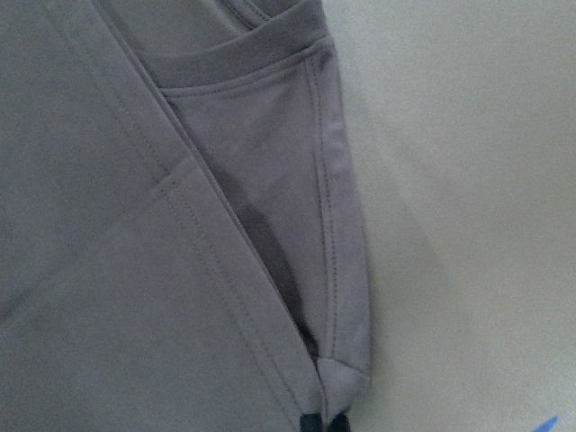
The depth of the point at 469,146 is 18.0 centimeters.
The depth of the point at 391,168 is 18.3 centimeters.
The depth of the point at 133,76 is 20.4 centimeters.
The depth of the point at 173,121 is 20.0 centimeters.
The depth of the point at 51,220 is 21.1 centimeters.
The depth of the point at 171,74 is 20.0 centimeters.
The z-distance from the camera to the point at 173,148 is 19.7 centimeters.
